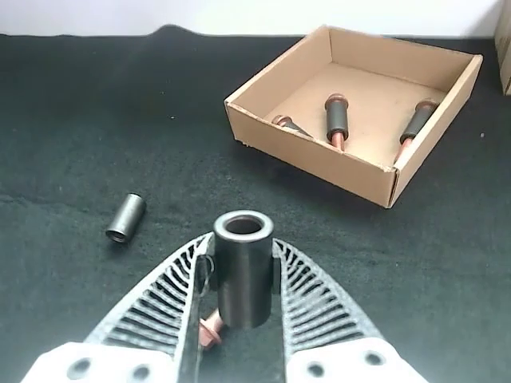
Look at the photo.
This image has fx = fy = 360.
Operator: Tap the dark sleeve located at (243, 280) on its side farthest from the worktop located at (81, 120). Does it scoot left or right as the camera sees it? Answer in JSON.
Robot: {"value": "left"}
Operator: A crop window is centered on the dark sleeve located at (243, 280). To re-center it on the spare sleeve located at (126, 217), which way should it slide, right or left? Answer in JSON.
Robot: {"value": "left"}
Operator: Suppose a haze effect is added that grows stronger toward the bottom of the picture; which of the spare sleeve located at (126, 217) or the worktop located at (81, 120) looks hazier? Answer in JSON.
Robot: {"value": "the spare sleeve"}
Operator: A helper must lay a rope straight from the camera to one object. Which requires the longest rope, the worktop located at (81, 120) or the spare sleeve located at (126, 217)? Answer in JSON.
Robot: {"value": "the worktop"}
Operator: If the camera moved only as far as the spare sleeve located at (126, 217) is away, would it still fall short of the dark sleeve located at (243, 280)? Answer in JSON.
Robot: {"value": "no"}
